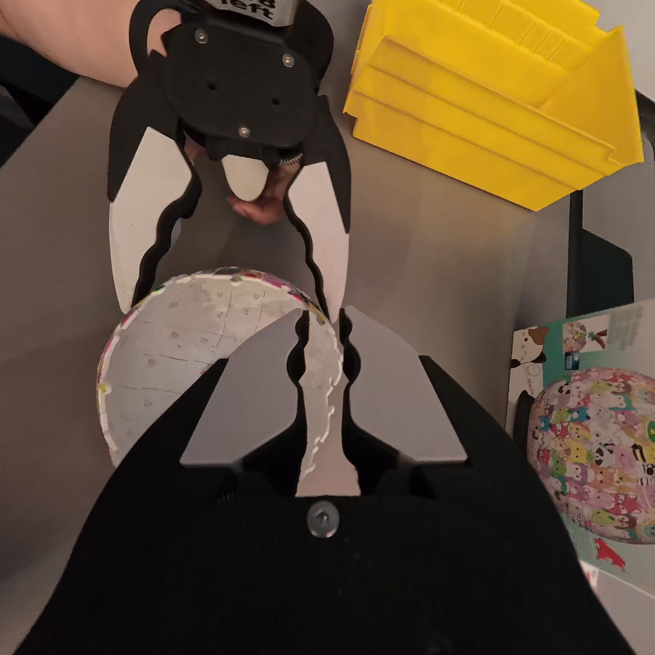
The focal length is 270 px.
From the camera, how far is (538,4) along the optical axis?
0.32m

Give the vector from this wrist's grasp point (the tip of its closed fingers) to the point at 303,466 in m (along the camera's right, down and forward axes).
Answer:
(-0.013, 0.089, 0.017)

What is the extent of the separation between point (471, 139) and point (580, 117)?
18.7cm

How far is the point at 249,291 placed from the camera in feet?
0.49

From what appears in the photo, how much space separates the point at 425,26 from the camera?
35.2 centimetres

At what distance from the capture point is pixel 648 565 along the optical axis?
0.16 metres

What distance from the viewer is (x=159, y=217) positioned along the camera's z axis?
137 millimetres

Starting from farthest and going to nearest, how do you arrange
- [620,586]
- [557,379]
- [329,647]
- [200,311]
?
[620,586] > [557,379] > [200,311] > [329,647]

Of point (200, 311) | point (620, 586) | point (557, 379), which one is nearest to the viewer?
point (200, 311)

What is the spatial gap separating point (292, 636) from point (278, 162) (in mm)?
177

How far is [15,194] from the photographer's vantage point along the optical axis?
217 millimetres

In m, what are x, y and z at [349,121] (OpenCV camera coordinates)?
(0.026, -0.243, 0.325)

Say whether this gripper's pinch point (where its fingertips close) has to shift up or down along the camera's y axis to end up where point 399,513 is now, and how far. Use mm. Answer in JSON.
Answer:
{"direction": "down", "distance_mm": 41}

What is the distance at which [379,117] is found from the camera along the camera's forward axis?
0.29m

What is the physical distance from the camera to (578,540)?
0.20m

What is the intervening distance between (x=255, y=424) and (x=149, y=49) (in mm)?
271

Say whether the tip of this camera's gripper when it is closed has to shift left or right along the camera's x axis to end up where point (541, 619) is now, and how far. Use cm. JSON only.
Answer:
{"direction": "right", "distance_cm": 3.2}

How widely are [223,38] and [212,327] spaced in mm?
143

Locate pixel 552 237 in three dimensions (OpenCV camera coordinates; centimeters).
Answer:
(30.2, -12.0, 36.9)

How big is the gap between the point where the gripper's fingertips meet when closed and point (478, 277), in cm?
25.5

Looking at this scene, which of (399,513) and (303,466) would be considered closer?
(399,513)

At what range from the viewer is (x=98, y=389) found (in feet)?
0.41

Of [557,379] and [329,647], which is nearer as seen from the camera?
[329,647]

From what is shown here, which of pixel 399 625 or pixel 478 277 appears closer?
pixel 399 625

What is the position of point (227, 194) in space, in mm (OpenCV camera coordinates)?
(-96, -128, 264)

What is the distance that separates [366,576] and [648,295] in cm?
57.8

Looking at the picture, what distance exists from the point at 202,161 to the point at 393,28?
0.33 metres
